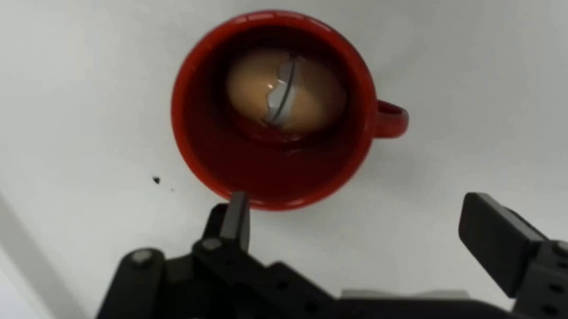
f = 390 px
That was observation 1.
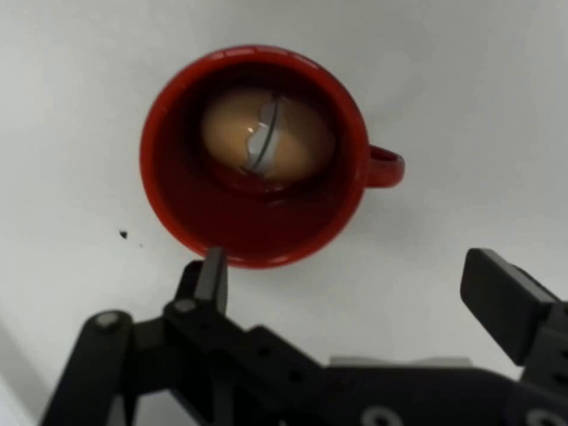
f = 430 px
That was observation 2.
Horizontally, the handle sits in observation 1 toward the right.
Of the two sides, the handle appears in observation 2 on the right.
